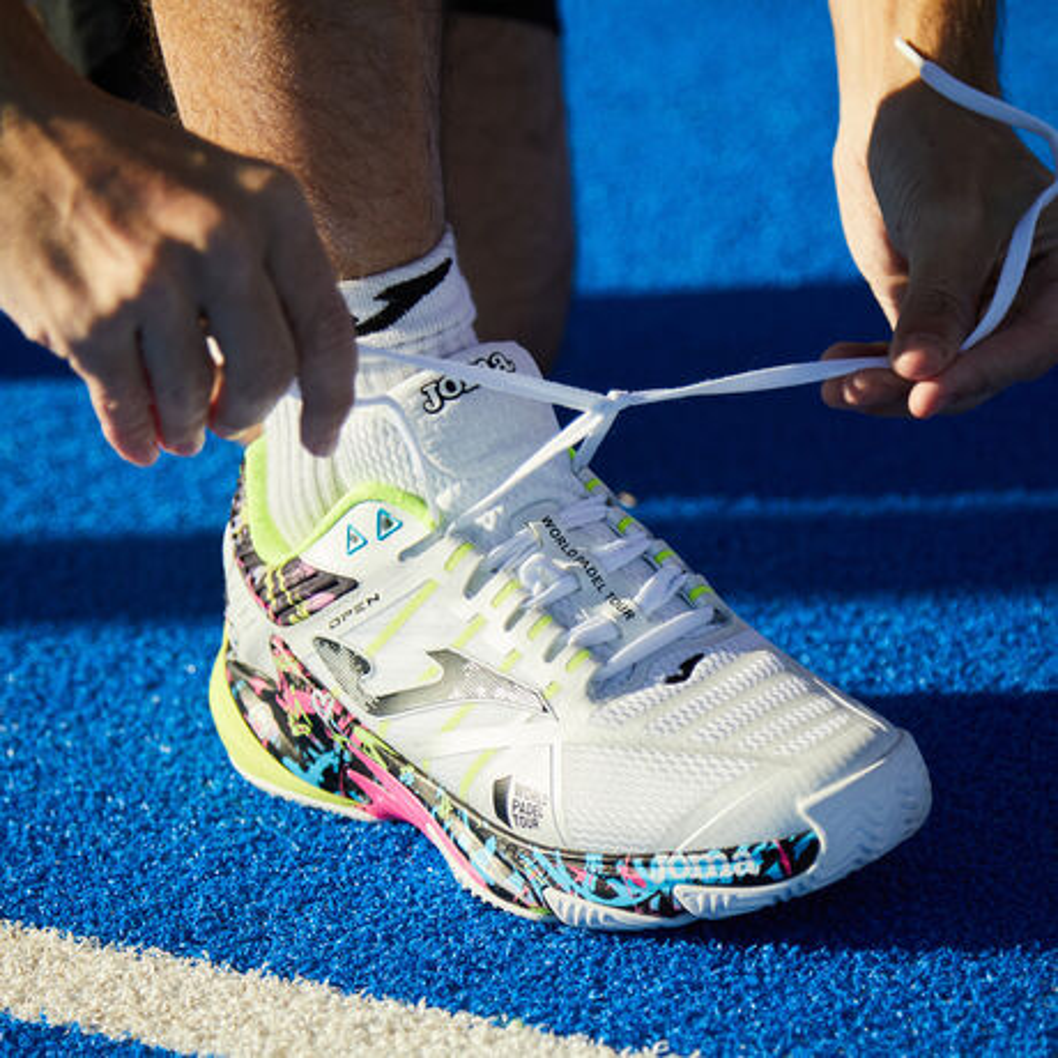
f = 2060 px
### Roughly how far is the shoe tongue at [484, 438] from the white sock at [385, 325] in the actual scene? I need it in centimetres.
5.9 cm.

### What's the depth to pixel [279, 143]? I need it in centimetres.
81.2 cm.

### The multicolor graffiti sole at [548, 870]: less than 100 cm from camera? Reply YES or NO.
YES.

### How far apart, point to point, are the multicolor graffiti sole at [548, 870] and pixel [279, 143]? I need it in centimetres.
30.2 cm.

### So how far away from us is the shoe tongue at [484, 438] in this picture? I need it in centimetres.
80.7 cm.

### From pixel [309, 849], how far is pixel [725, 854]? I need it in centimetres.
18.1 cm.

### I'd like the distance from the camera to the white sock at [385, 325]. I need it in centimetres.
80.7 cm.

